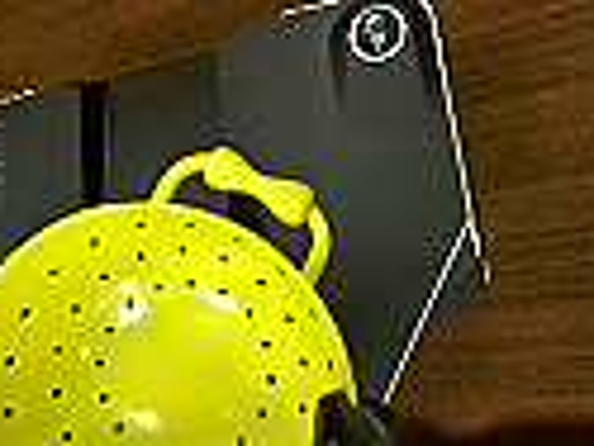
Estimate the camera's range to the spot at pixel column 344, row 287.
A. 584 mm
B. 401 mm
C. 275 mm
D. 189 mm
B.
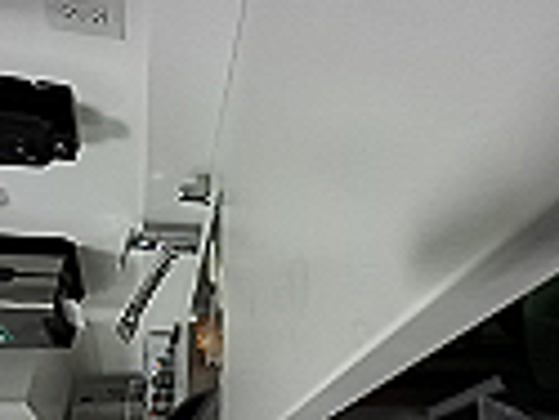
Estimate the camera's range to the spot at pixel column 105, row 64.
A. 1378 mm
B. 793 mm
B.
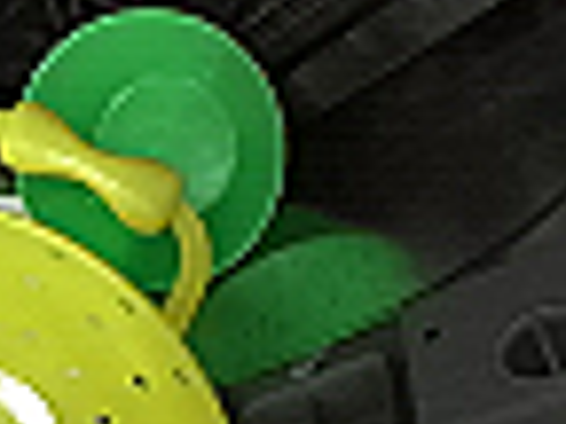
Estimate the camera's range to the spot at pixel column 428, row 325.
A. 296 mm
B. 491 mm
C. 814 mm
A.
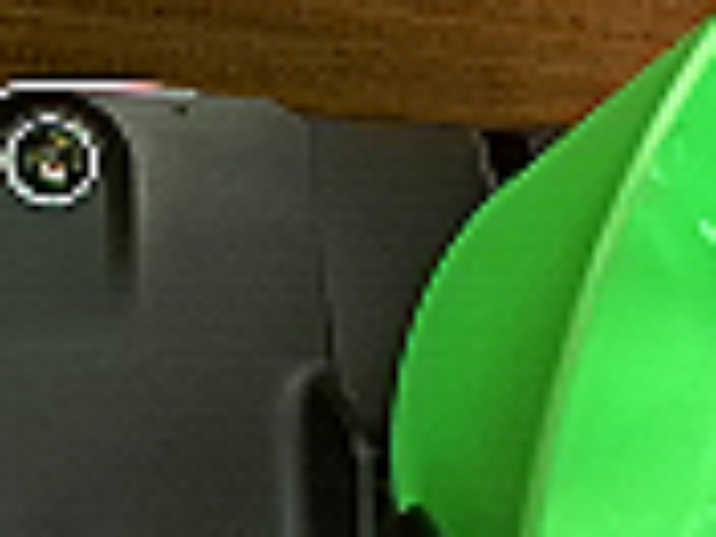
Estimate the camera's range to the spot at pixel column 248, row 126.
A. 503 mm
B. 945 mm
A.
